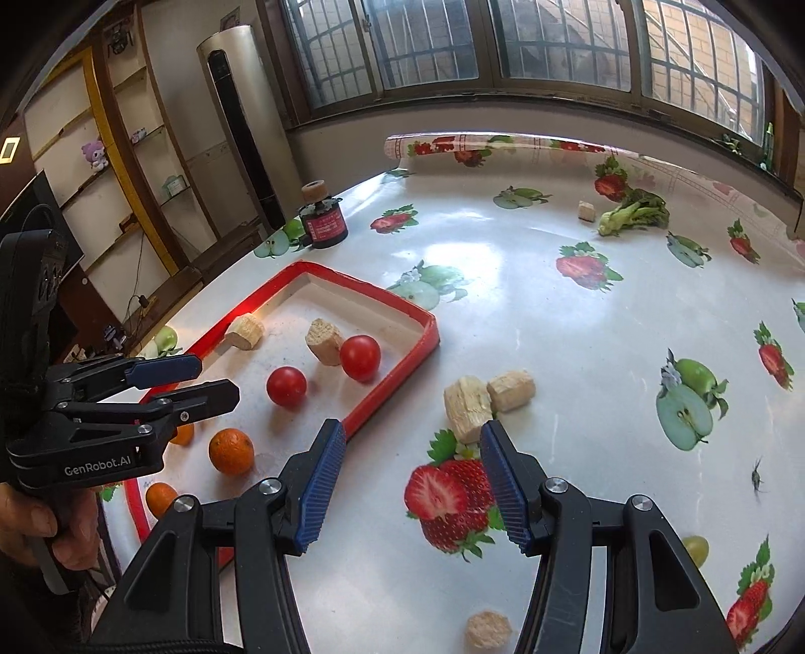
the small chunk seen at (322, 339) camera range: 23.2 centimetres.
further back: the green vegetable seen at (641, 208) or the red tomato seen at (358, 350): The green vegetable.
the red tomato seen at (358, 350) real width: 3.0 centimetres.
